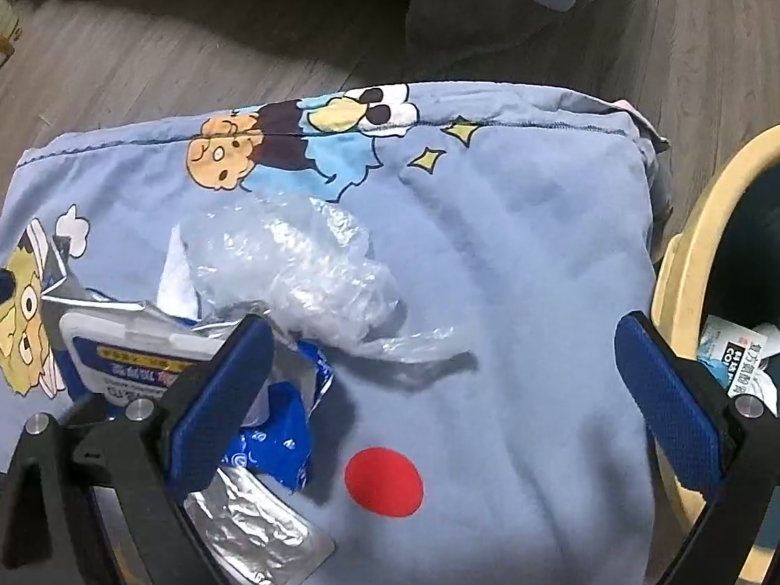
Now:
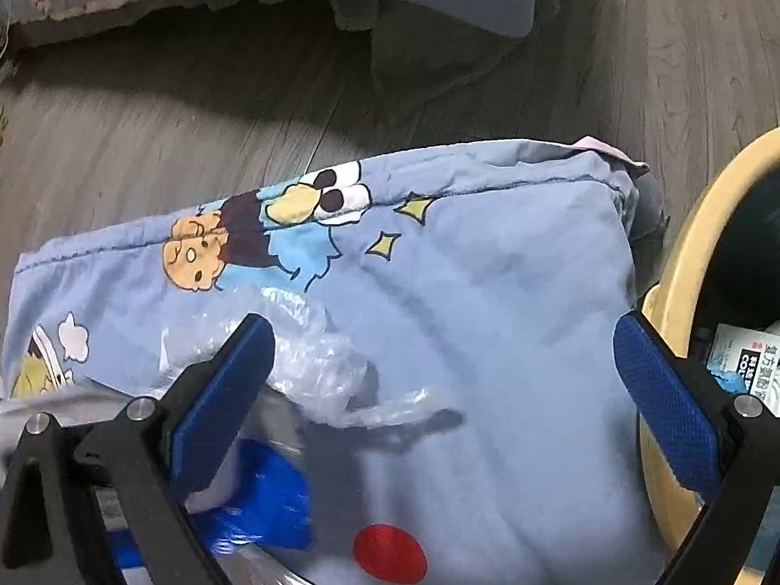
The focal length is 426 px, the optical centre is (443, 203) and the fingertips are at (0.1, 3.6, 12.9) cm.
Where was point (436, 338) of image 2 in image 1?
[469, 254]
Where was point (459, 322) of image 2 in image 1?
[493, 240]
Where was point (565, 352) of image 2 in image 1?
[589, 287]
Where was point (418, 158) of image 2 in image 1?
[466, 89]
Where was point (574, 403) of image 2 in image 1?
[593, 337]
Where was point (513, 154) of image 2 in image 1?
[556, 101]
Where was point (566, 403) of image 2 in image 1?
[585, 335]
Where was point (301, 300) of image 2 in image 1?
[342, 218]
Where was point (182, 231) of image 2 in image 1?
[213, 129]
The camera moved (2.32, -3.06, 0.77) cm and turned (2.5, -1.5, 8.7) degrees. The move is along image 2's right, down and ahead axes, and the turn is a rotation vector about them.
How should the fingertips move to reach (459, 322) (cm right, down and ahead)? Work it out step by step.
In image 1: (493, 240)
Lens distortion: small
With the camera's turn undone = (493, 240) rotated by (-2.5, 1.5, -8.7) degrees = (511, 250)
Shift in y = 250 - 322 = -72 px
Pixels from centre = 250 - 203 = 47 px
Depth = (focal length * move down - pixels from centre * move ahead) / shift = (426 * (-3.06) - 47 * 0.77) / (-72) = (-1303.56 - 36.19) / (-72) = -1339.75 / (-72) = 18.6 cm
Right of the camera ≈ 0.7 cm
Down from the camera ≈ 5.4 cm
From the fingertips = (right, down, depth) - fingertips = (0.7, 5.4, 18.6) - (0.1, 3.6, 12.9) = (0.6, 1.8, 5.7) cm
Would the fingertips close on that exact spot? no
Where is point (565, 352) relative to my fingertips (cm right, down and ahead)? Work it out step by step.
In image 1: (589, 287)
Lens distortion: too large to triangulate
Depth ≈ 17.1 cm
Right of the camera ≈ 5.3 cm
Down from the camera ≈ 6.4 cm
From the fingertips = (right, down, depth) - fingertips = (5.3, 6.4, 17.1) - (0.1, 3.6, 12.9) = (5.2, 2.8, 4.2) cm
Would the fingertips close on that exact spot? no
